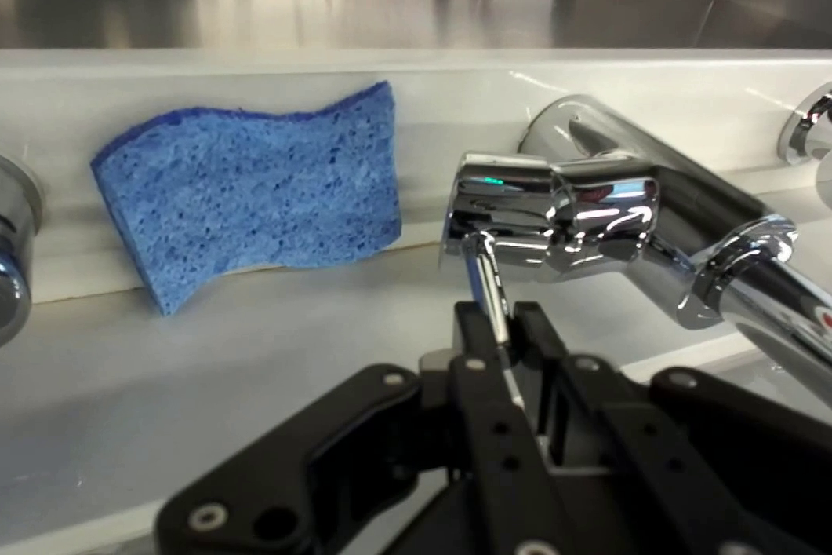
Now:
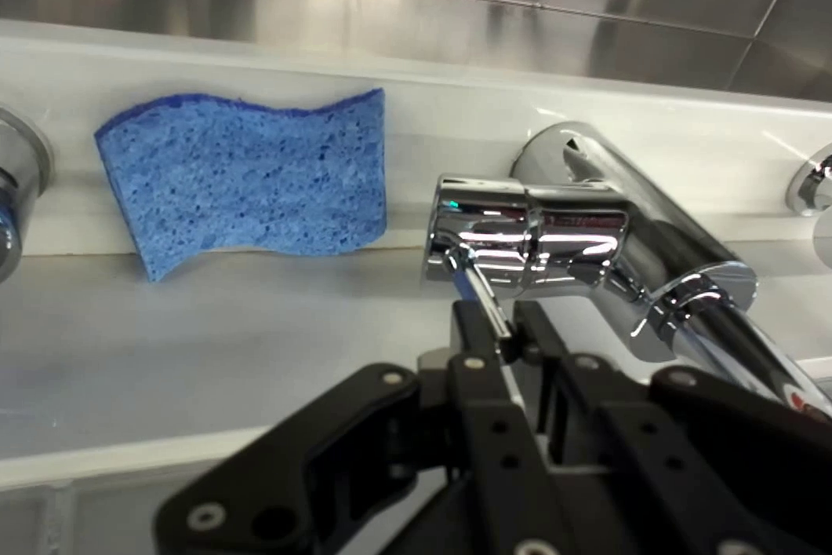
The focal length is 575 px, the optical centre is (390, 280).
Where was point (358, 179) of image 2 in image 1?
[371, 179]
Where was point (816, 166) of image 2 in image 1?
[803, 114]
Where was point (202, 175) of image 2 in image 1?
[210, 194]
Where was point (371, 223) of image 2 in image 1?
[388, 224]
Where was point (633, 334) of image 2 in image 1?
[680, 304]
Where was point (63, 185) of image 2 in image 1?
[57, 223]
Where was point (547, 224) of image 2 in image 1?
[578, 201]
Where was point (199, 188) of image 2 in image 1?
[208, 208]
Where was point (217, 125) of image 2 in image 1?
[222, 138]
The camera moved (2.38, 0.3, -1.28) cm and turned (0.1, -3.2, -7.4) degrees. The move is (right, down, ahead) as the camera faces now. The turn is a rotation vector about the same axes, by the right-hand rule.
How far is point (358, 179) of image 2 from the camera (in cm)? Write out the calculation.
Match in image 1: (371, 179)
Lens distortion: small
With the camera's turn undone = (371, 179) rotated by (-0.1, 3.2, 7.4) degrees = (416, 180)
Disparity in x = 416 - 358 = 58 px
Pixels from centre = 416 - 390 = 26 px
Depth = (focal length × move right - pixels from centre × move ahead) / disparity = (575 × 2.38 - 26 × (-1.28)) / 58 = (1368.5 - (-33.28)) / 58 = 1401.78 / 58 = 24.2 cm
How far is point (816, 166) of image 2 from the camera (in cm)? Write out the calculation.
Match in image 1: (803, 114)
Lens distortion: small
With the camera's turn undone = (803, 114) rotated by (-0.1, 3.2, 7.4) degrees = (873, 167)
Disparity in x = 873 - 816 = 57 px
Pixels from centre = 873 - 390 = 483 px
Depth = (focal length × move right - pixels from centre × move ahead) / disparity = (575 × 2.38 - 483 × (-1.28)) / 57 = (1368.5 - (-618.24)) / 57 = 1986.74 / 57 = 34.9 cm
